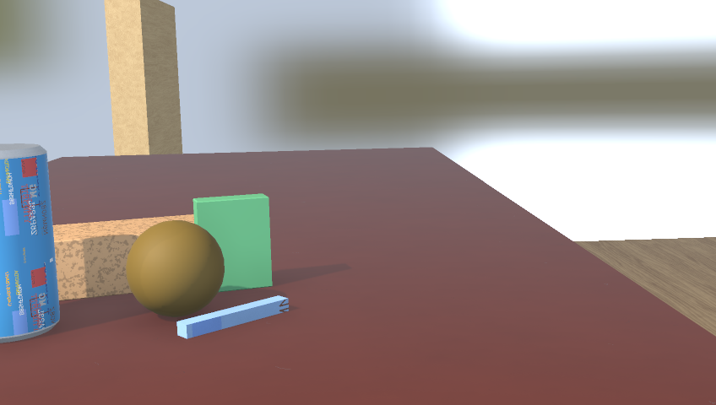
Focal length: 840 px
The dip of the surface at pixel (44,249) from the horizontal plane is 90°.
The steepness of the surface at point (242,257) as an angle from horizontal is 90°.
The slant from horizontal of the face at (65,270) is 90°.
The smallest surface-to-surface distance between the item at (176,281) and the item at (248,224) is 2 cm.
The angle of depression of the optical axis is 9°.
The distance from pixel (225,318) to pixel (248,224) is 11 cm.
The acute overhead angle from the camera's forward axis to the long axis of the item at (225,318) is 46°.
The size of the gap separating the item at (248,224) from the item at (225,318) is 6 cm.
